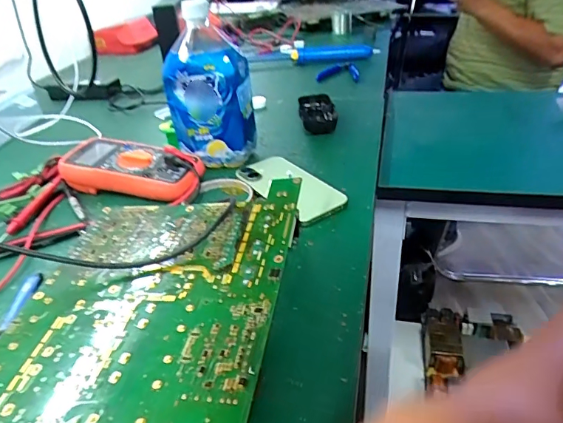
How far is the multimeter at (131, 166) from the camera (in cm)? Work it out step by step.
Edges: (58, 161), (202, 176)
True span parallel to the image plane: about 18.2 cm
Span in pixels = sqrt((202 - 58)^2 + (176 - 161)^2) = 145 px
Focal length: about 450 px
Distance = focal length * true span / span in pixels = 450 * 18.2 / 145 = 56.5 cm
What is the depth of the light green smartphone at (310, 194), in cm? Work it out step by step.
Edges: (249, 164), (331, 213)
True span parallel to the image plane: about 11.2 cm
Span in pixels = sqrt((331 - 249)^2 + (213 - 164)^2) = 96 px
Distance = focal length * true span / span in pixels = 450 * 11.2 / 96 = 52.5 cm
